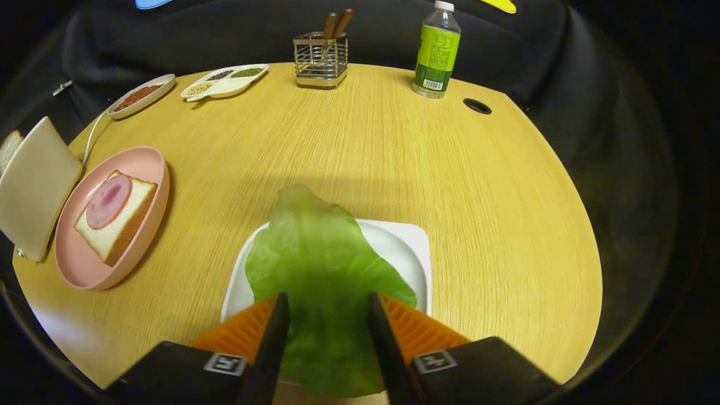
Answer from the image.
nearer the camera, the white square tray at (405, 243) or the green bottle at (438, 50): white square tray
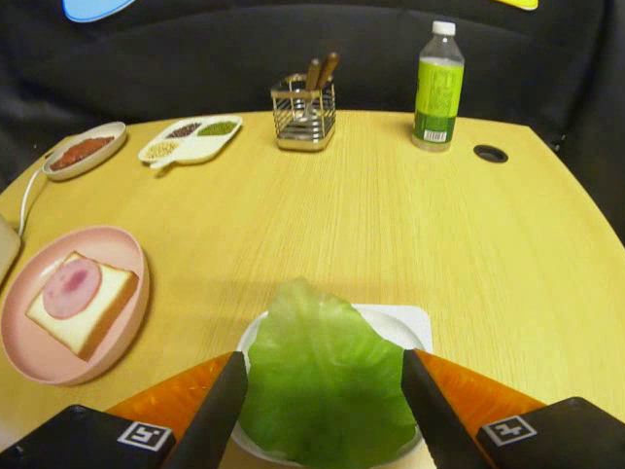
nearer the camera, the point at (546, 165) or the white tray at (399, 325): white tray at (399, 325)
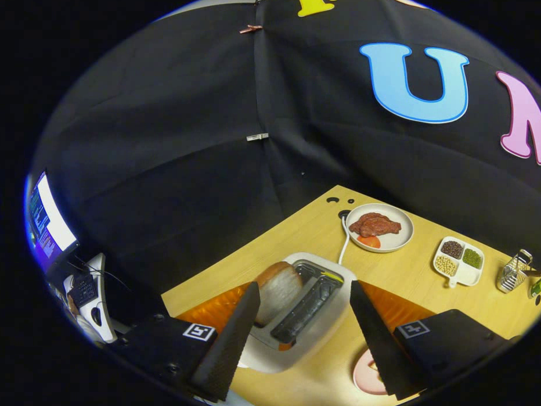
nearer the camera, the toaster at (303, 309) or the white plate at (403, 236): toaster
